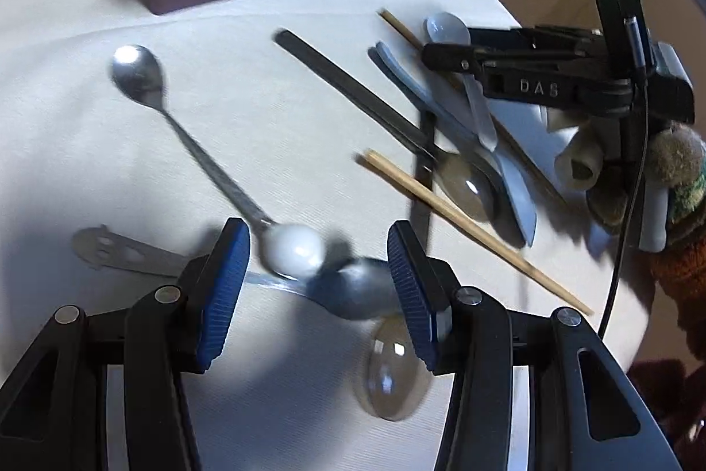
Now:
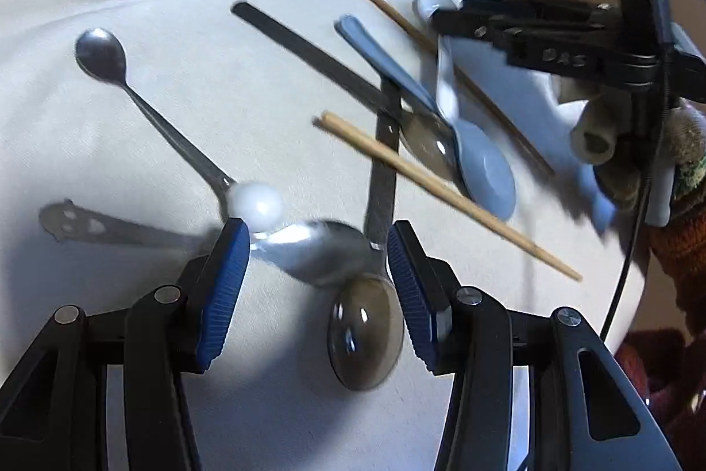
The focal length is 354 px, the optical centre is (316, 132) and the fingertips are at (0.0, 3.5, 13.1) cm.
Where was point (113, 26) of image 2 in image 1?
[152, 45]
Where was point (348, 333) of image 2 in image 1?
[383, 368]
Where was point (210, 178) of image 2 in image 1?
[250, 215]
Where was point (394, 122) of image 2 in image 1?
[430, 160]
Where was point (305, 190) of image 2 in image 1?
[345, 229]
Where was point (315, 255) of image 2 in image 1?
[355, 293]
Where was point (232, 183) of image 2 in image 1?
[273, 224]
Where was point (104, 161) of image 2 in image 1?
[140, 186]
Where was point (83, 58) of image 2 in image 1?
[121, 77]
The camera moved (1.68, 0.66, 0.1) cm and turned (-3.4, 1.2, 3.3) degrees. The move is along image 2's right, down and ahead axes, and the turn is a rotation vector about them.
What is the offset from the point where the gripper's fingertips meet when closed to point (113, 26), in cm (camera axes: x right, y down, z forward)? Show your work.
Same point in image 1: (152, 45)
Lens distortion: too large to triangulate
Depth: about 16.4 cm
Right of the camera: about -11.1 cm
Down from the camera: about -5.8 cm
Offset = (right, down, depth) - fingertips = (-11.1, -5.8, 16.4) - (0.0, 3.5, 13.1) = (-11.1, -9.3, 3.3) cm
Would closing now pinch that exact spot? no
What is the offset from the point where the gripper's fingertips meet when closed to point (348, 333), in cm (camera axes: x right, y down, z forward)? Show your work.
Same point in image 1: (383, 368)
Lens distortion: too large to triangulate
Depth: about 12.0 cm
Right of the camera: about 1.2 cm
Down from the camera: about 7.7 cm
Offset = (right, down, depth) - fingertips = (1.2, 7.7, 12.0) - (0.0, 3.5, 13.1) = (1.2, 4.2, -1.1) cm
Would closing now pinch that exact spot? no
